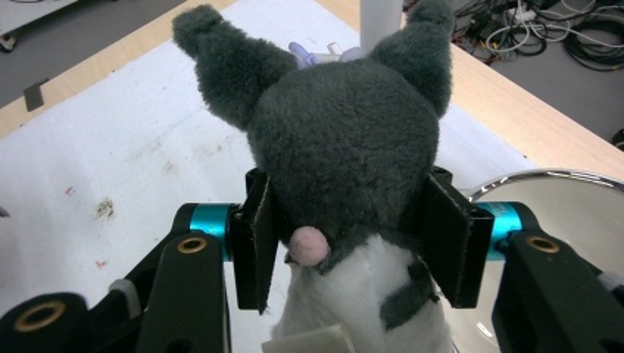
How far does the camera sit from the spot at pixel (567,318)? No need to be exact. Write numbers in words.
Five centimetres.
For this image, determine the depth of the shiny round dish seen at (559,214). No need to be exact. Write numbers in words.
Nineteen centimetres.
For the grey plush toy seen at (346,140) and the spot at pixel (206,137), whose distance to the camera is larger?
The spot at pixel (206,137).
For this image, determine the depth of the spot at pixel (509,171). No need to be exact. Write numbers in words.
Twenty-eight centimetres.
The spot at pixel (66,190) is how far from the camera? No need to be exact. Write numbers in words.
Thirty-three centimetres.
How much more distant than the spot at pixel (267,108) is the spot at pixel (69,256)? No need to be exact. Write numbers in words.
Twenty-one centimetres.
